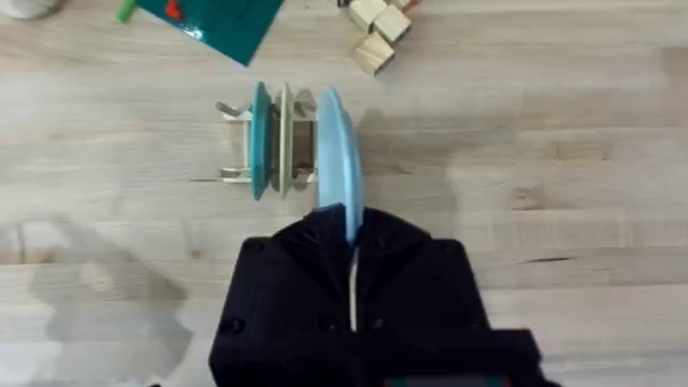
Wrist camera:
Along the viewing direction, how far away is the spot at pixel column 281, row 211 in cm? 45.0 centimeters.
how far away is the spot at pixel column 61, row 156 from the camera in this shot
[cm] 45.0 centimeters.
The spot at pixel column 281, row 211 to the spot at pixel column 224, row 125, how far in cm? 11.8 centimeters.
